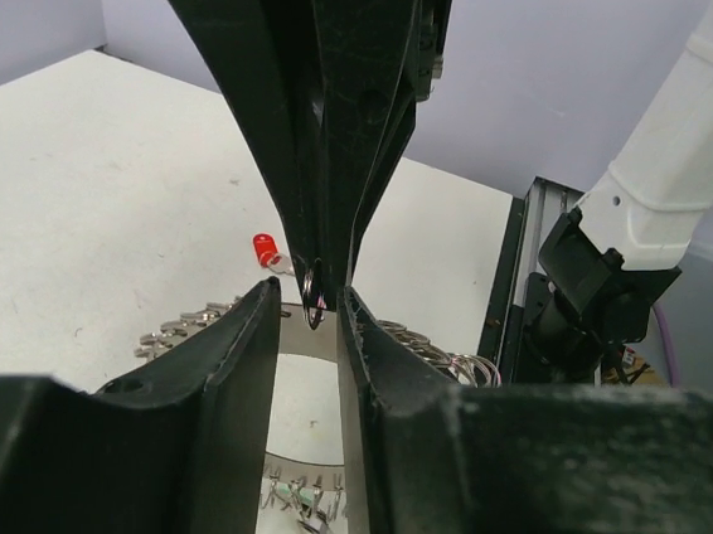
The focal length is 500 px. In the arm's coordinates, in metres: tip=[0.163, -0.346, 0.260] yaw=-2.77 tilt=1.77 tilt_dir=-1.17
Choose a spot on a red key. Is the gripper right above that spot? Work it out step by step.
Red key: pixel (265, 244)
Spot straight below the gripper: (305, 294)
Offset right in the image: about -0.025 m
Offset up in the image: about 0.287 m
Image right, in the arm's axes = (cos(yaw), sin(yaw)) = (cos(-2.77), sin(-2.77)) = (-0.932, -0.363)
Image up, in the arm's axes = (-sin(yaw), cos(yaw)) = (0.363, -0.932)
Move = offset right * image right + offset up * image up = -0.025 * (-0.932, -0.363) + 0.287 * (0.363, -0.932) = (0.127, -0.258) m
Goal = tip + move = (0.163, -0.346) + (0.127, -0.258) = (0.290, -0.604) m
Distance to move = sqrt(0.127^2 + (-0.258)^2) = 0.288 m
Lined up (within 0.02 m)? 0.288 >= 0.02, so no
